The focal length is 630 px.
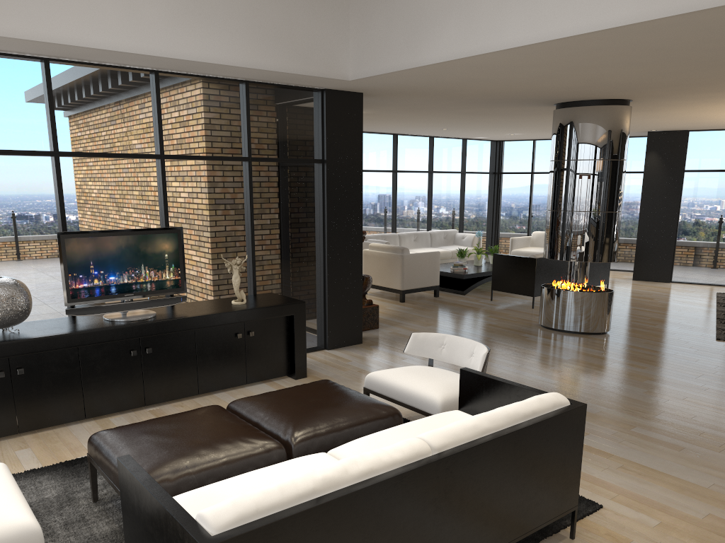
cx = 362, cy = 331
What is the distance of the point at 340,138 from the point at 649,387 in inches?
153

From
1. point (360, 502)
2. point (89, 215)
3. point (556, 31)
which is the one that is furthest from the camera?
point (89, 215)

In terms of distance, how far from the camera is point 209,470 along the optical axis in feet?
10.3

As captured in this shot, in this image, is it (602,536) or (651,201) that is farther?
(651,201)

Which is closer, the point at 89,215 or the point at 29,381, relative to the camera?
the point at 29,381

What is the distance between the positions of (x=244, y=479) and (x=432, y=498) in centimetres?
87

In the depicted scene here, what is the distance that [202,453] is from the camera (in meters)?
3.19

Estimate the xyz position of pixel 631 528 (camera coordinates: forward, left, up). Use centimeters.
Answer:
(337, -145, -107)

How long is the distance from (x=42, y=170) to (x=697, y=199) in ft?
35.2

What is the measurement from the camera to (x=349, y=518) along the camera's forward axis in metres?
2.22

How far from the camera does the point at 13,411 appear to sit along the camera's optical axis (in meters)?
4.49

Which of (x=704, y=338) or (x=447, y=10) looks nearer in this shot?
(x=447, y=10)

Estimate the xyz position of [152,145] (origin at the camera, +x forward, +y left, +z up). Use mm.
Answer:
(5438, 1826, 1621)

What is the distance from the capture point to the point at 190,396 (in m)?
5.41

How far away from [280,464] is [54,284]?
324 cm

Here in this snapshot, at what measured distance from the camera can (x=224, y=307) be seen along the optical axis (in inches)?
217

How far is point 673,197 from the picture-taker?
1136 centimetres

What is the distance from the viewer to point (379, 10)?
17.6ft

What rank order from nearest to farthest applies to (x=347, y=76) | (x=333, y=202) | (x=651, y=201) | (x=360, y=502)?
(x=360, y=502) < (x=347, y=76) < (x=333, y=202) < (x=651, y=201)

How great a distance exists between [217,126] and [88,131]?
116cm

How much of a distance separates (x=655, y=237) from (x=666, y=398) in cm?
722

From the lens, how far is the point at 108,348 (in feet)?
15.8

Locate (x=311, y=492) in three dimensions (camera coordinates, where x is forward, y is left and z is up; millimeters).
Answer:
(2158, 175, -557)
